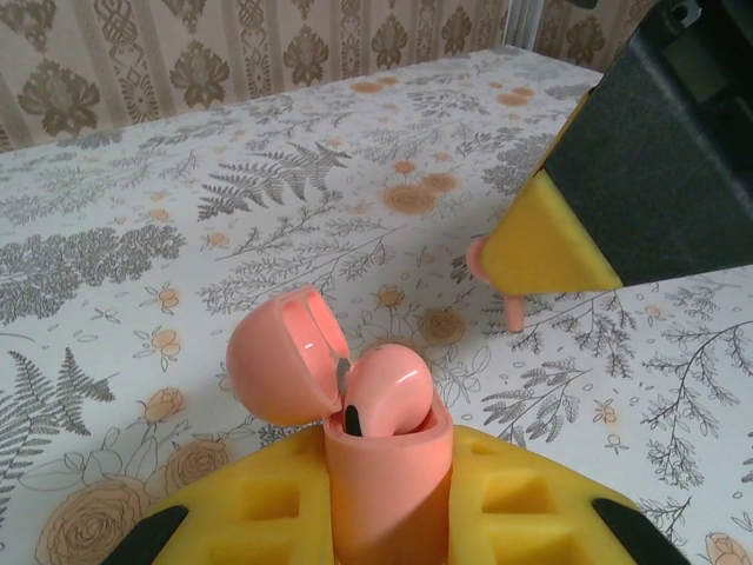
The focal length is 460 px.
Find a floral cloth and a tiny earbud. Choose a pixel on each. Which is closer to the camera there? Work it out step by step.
Floral cloth: pixel (147, 234), depth ~ 32.6 cm
Tiny earbud: pixel (388, 399), depth ~ 7.3 cm
Comparison: 7.3 < 32.6
Answer: tiny earbud
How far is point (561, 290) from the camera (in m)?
0.123
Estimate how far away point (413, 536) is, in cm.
6.8
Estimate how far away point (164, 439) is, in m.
0.210
